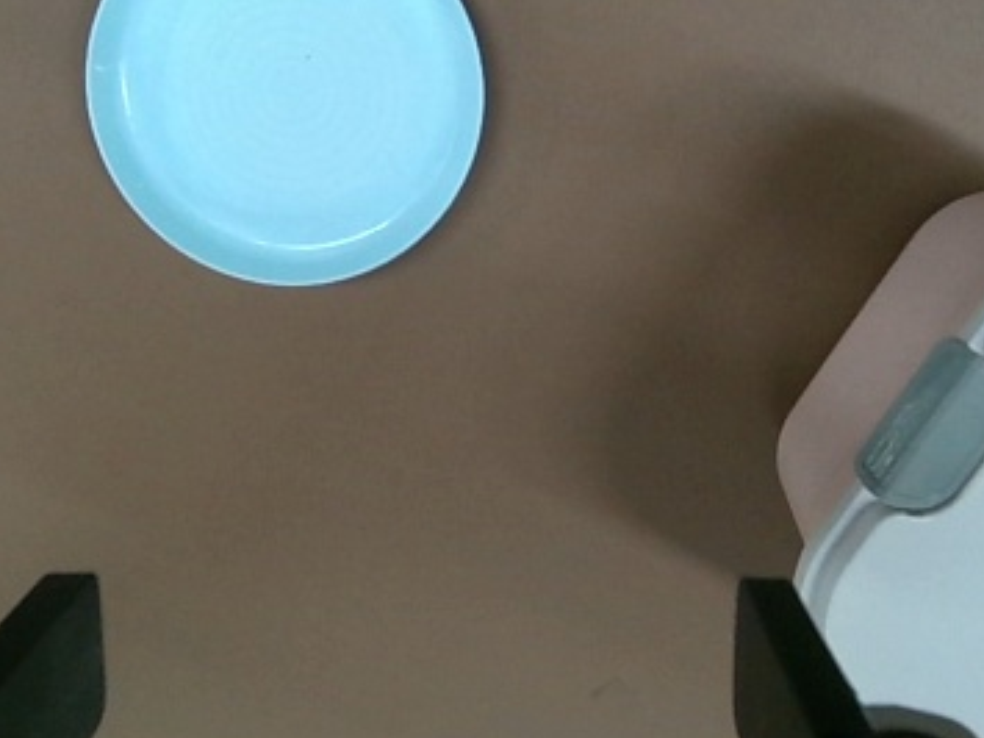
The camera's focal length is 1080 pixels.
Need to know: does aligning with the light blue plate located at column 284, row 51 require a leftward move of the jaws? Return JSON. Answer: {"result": true}
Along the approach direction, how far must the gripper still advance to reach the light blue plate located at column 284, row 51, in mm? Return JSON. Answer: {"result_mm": 356}
